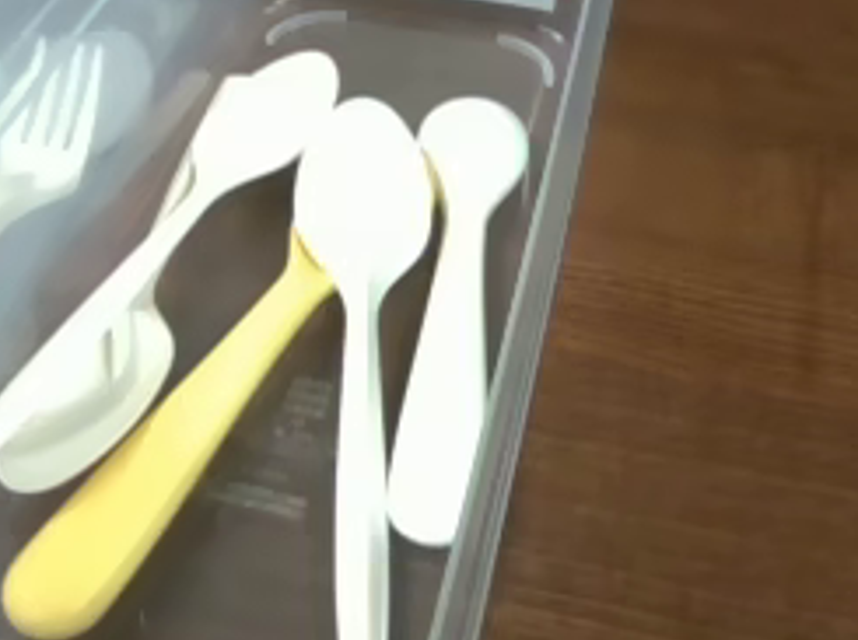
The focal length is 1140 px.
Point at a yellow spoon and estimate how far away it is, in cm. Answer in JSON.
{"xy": [82, 557], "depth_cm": 23.1}
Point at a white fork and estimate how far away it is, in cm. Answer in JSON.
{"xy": [43, 145], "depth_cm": 33.5}
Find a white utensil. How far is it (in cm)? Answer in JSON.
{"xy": [471, 131], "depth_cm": 34.9}
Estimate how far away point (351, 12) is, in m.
0.404
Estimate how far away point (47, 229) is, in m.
0.318
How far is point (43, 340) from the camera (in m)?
0.288
